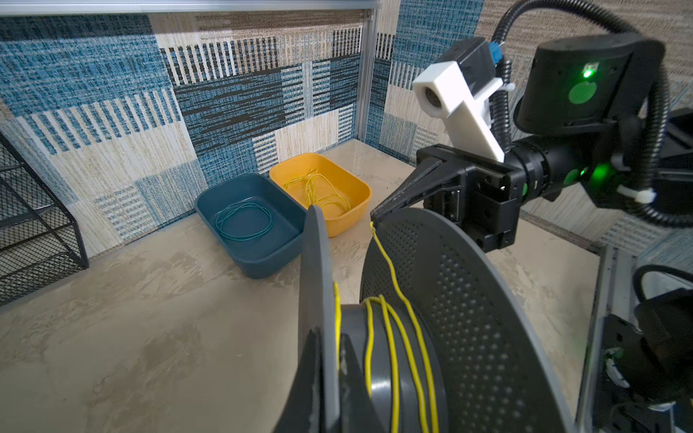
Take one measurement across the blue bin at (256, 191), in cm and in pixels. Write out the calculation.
True size ~ 16.8 cm
Opposite edges: (222, 244), (288, 194)
Apparent size = sqrt((288 - 222)**2 + (244 - 194)**2) = 83 px
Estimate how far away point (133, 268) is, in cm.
46.5
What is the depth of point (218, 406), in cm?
31.9
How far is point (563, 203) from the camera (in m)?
0.58
